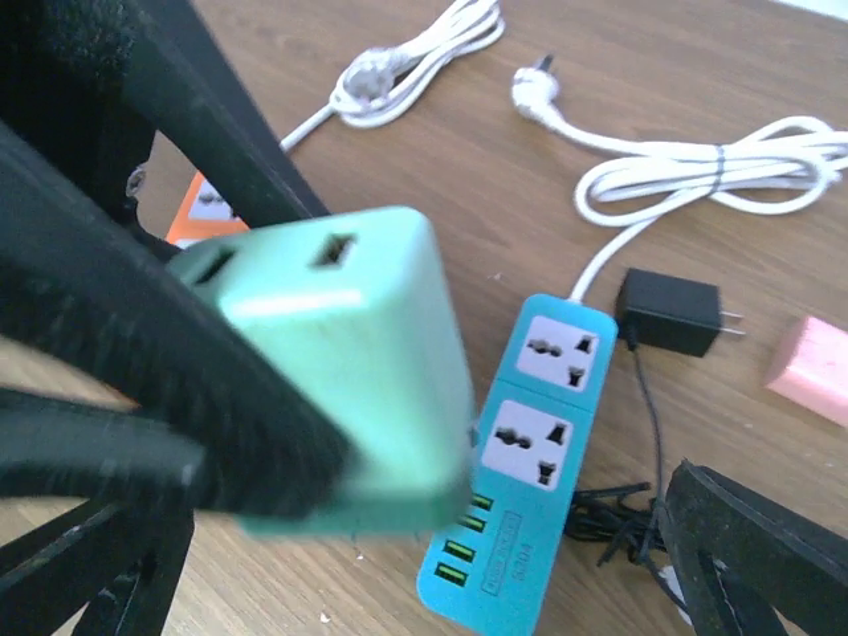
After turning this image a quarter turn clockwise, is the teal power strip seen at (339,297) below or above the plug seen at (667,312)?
above
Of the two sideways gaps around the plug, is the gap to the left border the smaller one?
no
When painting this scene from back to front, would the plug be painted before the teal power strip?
yes
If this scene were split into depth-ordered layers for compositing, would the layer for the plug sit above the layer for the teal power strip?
no
